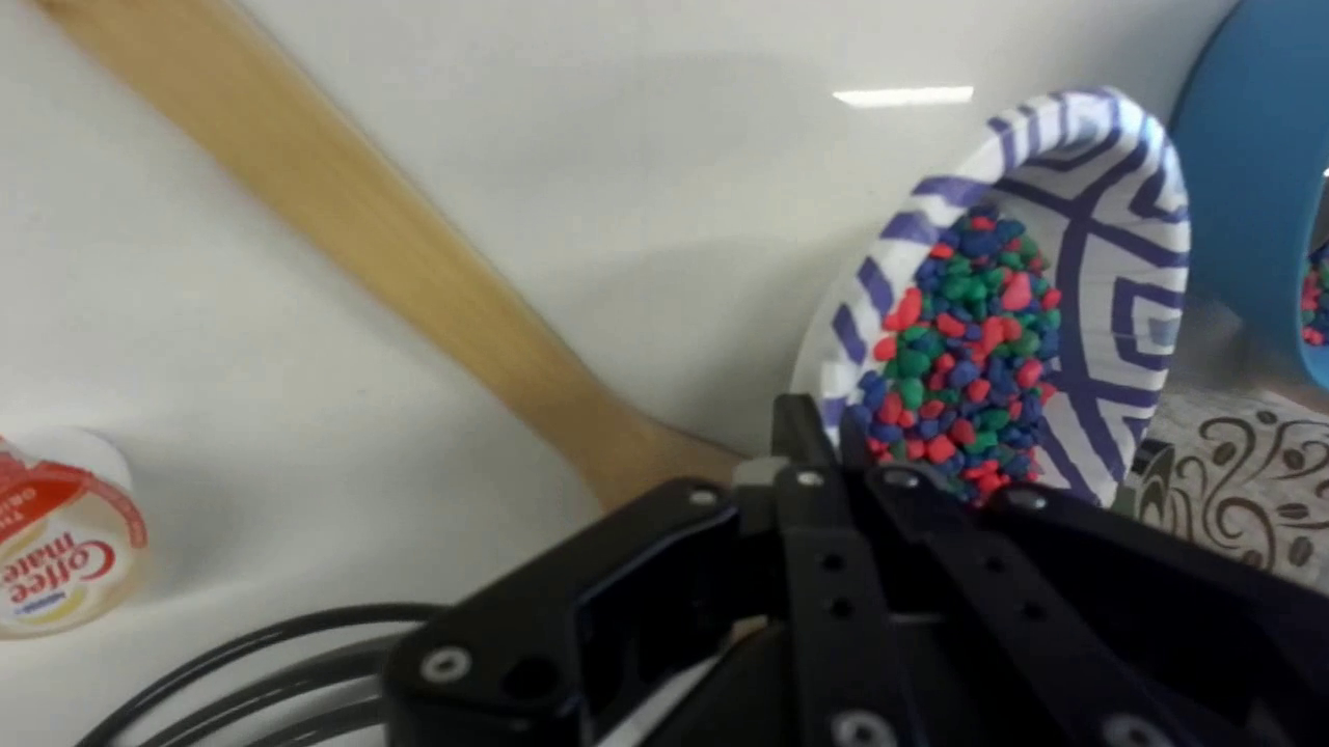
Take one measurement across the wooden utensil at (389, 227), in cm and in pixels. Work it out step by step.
Actual span ≈ 2.4 cm
Opposite edges: (348, 274), (421, 192)
Span in pixels = √((421 - 348)² + (274 - 192)²) = 110 px
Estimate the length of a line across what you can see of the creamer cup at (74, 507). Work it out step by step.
Actual span ≈ 4.0 cm
Opposite edges: (74, 430), (74, 627)
Span in pixels = 627 - 430 = 197 px
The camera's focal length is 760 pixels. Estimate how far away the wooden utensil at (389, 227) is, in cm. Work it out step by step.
Depth = focal length × actual span / span in pixels = 760 × 2.4 / 110 = 16.6 cm
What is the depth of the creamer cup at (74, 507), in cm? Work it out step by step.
Depth = focal length × actual span / span in pixels = 760 × 4.0 / 197 = 15.4 cm
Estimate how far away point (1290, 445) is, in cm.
24.1
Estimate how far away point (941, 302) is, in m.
0.209
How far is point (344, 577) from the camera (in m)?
0.200
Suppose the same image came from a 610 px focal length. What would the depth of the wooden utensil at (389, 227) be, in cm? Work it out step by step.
Depth = focal length × actual span / span in pixels = 610 × 2.4 / 110 = 13.3 cm
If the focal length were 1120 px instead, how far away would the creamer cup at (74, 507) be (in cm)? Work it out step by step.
Depth = focal length × actual span / span in pixels = 1120 × 4.0 / 197 = 22.7 cm
